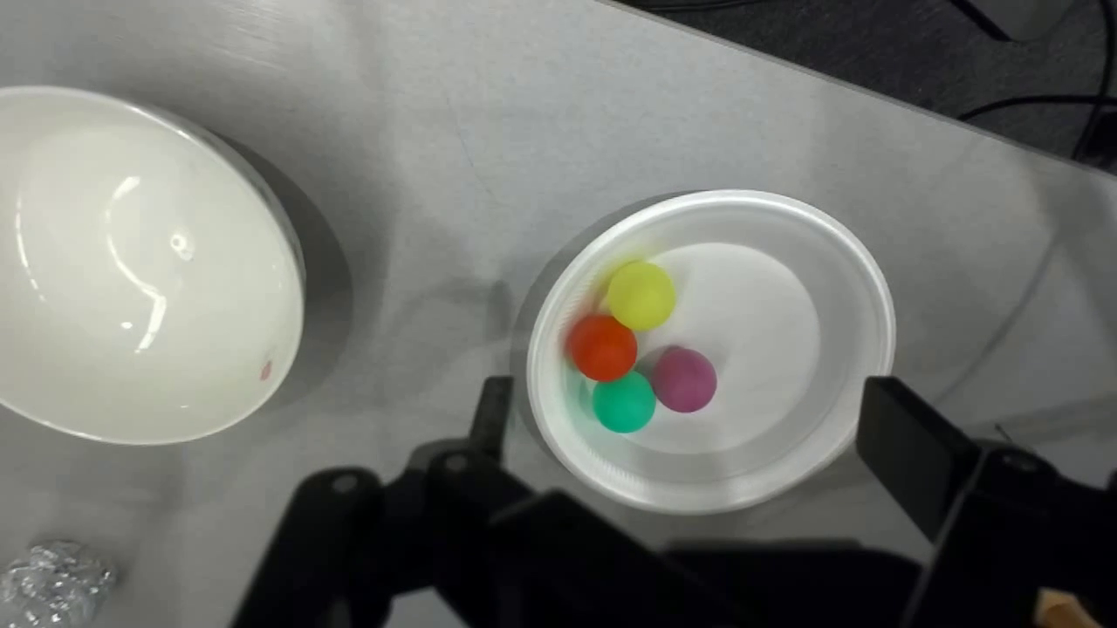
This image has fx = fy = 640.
Q1. i need the depth for the yellow ball at pixel 640,296
A1. Roughly 37.1 centimeters

Q2. Does the orange ball at pixel 604,349 fit in 8 centimeters of space side to side? Answer yes or no.
A2. Yes

Q3. What's the minimum gripper opening that fits around the yellow ball at pixel 640,296?
A3. Roughly 4.2 centimeters

Q4. What's the purple ball at pixel 686,379's width?
A4. Roughly 3.9 centimeters

Q5. Is the width of the green ball at pixel 623,403 above 2 centimeters? Answer yes or no.
A5. Yes

